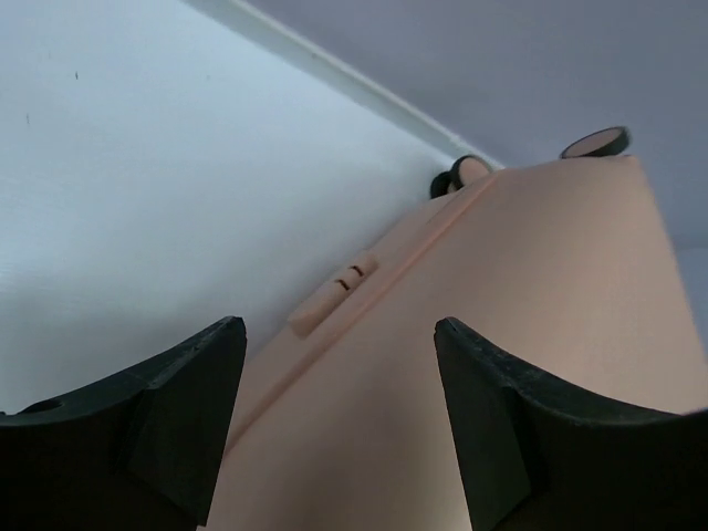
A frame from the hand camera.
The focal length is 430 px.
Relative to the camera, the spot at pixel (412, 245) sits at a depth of 28.2 centimeters.
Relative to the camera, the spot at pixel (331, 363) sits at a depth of 21.1 centimeters.
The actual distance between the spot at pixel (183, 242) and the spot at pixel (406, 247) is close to 16.1 centimeters.
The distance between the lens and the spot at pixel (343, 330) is 23.0 centimeters.
